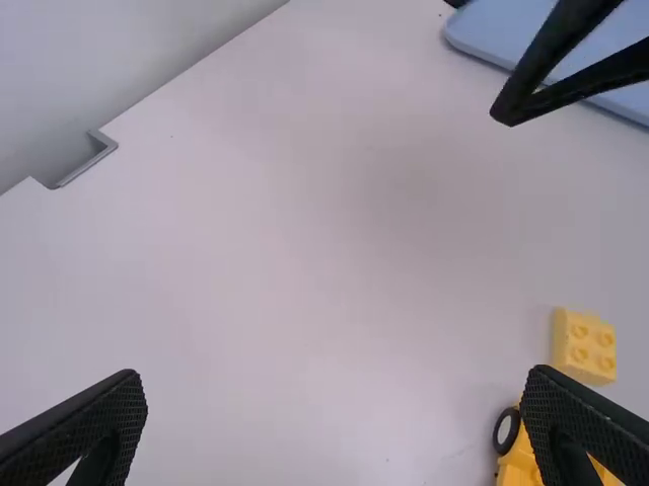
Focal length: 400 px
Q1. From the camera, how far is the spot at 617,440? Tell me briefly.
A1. 65 mm.

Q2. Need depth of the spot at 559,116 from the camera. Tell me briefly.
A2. It's roughly 395 mm from the lens.

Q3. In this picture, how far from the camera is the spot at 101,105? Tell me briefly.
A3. Roughly 368 mm from the viewpoint.

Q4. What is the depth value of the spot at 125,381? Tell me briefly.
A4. Somewhere near 87 mm.

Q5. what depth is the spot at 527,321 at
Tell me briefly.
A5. It's roughly 277 mm from the lens.

